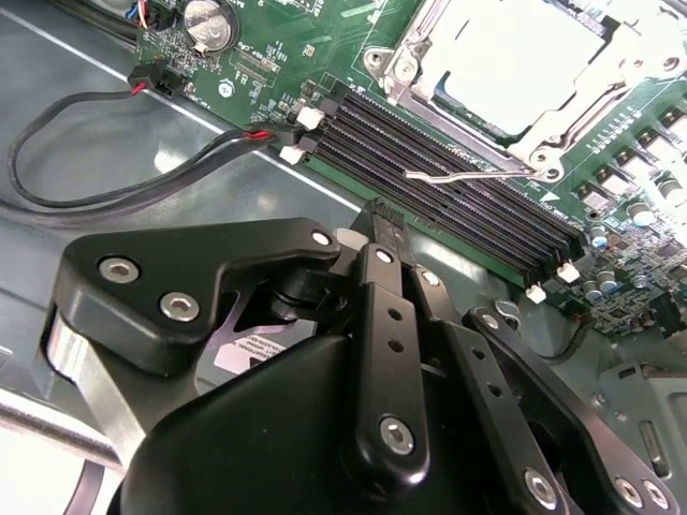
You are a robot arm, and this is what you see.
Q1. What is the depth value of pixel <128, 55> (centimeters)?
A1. ~20.0 cm.

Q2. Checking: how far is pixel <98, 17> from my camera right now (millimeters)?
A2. ~196 mm.

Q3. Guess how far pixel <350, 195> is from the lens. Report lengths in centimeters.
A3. ~21.9 cm.

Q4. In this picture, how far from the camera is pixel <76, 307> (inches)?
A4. ~2.7 in.

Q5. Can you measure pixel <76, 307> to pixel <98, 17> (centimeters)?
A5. ~18.9 cm.

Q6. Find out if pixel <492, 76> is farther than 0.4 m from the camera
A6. No.

